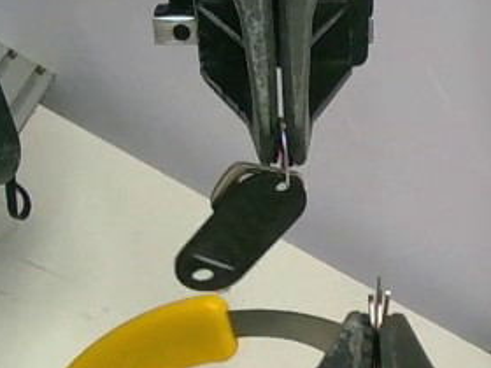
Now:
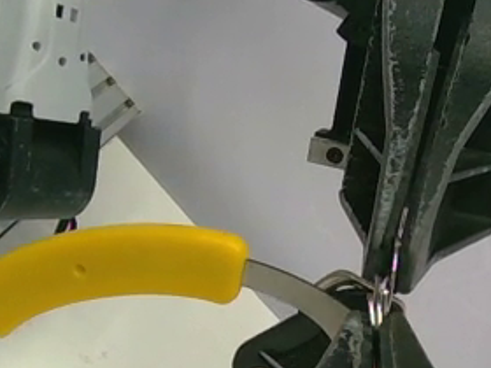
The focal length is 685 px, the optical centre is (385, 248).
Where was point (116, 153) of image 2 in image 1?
[44, 119]
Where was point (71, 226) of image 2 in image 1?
[20, 193]
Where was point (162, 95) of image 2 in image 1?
[67, 49]
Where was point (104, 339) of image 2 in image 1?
[98, 294]
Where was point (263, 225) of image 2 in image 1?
[218, 145]
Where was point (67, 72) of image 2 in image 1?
out of view
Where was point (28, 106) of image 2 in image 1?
out of view
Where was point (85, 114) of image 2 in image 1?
out of view
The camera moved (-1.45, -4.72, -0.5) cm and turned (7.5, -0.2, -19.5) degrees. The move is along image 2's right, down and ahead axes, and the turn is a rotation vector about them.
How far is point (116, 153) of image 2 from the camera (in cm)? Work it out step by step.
Match in image 1: (44, 119)
Lens distortion: small
Corrected for the turn = (44, 119) rotated by (-7.5, 0.2, 19.5) degrees = (102, 106)
Parallax in y = 106 - 153 = -47 px
Pixels from centre = 106 - 248 = -142 px
Depth = (focal length · move down - pixels from centre · move ahead) / parallax = (685 · (-4.72) - (-142) · (-0.5)) / (-47) = (-3233.2 - 71) / (-47) = -3304.2 / (-47) = 70.3 cm
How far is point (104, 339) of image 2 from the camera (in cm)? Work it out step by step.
Match in image 1: (98, 294)
Lens distortion: small
Corrected for the turn = (98, 294) rotated by (-7.5, 0.2, 19.5) degrees = (84, 284)
Parallax in y = 284 - 339 = -55 px
Pixels from centre = 284 - 248 = 36 px
Depth = (focal length · move down - pixels from centre · move ahead) / parallax = (685 · (-4.72) - 36 · (-0.5)) / (-55) = (-3233.2 - (-18)) / (-55) = -3215.2 / (-55) = 58.5 cm
